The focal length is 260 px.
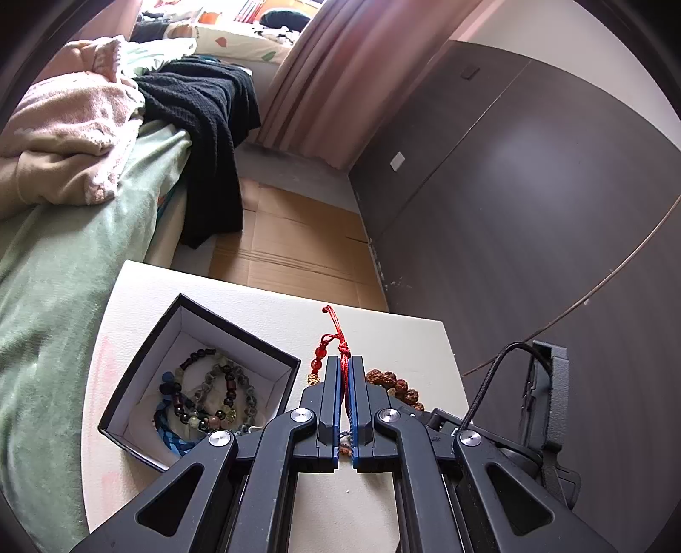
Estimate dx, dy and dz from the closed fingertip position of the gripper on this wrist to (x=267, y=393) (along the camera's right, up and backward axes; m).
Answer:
(-0.064, -0.049, -0.077)

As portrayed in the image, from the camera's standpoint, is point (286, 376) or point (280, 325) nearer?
point (286, 376)

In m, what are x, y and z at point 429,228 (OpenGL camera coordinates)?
(0.321, 0.250, -0.915)

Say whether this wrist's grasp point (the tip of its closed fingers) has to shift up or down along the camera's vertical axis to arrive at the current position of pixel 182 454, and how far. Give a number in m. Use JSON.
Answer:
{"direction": "down", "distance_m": 0.073}

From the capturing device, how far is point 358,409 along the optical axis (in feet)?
0.278

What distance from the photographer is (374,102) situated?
3.670 feet

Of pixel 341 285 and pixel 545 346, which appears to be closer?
pixel 545 346

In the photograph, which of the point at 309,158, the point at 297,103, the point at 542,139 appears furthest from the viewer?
the point at 309,158

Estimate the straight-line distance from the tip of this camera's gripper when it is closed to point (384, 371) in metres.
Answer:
0.172

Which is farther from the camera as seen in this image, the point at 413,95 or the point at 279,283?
the point at 413,95

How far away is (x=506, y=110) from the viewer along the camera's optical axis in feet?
2.003

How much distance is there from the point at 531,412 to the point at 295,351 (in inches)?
8.27

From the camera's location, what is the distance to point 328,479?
7.37 inches

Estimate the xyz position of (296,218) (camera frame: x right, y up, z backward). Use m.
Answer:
(-0.199, 0.330, -1.083)

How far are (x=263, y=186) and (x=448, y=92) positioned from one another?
0.983 meters

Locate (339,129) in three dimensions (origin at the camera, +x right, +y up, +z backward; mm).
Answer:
(-20, 933, -1257)

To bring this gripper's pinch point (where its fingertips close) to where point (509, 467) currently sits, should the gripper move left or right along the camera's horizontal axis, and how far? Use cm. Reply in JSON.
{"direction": "right", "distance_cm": 4.6}

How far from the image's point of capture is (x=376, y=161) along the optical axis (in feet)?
4.299

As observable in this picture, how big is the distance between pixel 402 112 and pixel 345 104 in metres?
0.314

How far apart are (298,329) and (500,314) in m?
0.594

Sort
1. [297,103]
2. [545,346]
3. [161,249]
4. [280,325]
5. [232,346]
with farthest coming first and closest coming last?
[297,103], [161,249], [280,325], [232,346], [545,346]

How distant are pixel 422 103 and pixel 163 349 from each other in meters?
1.422

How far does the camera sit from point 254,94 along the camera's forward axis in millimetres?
767

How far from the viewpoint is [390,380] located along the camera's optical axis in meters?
0.260

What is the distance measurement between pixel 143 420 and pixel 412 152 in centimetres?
127.9

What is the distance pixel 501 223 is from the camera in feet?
2.124

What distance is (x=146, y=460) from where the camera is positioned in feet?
0.385
